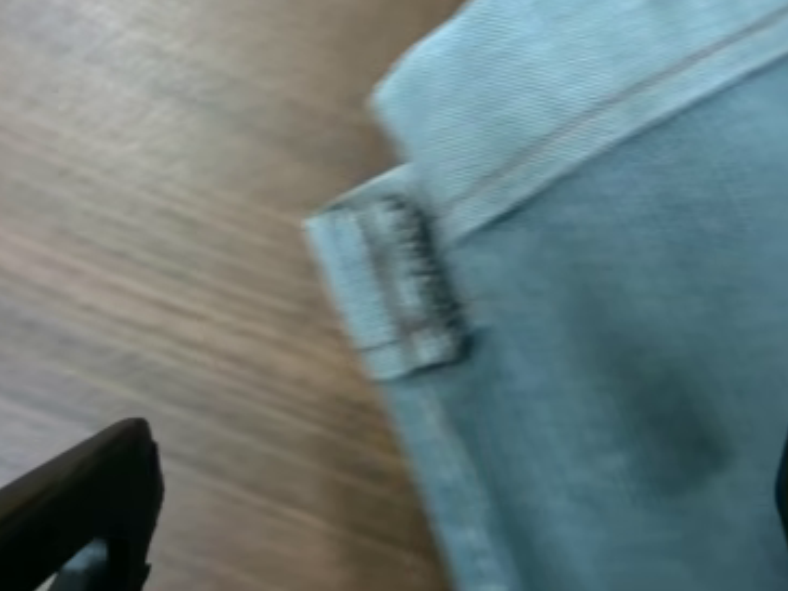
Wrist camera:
Looking at the gripper, is the denim shorts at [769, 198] off to its left or its right? -> Right.
How far ahead, along the approach direction, is the denim shorts from the gripper fingers? Report lengths in centimeters. A rough figure will do. Say it as you would aloud. -> Six centimetres.
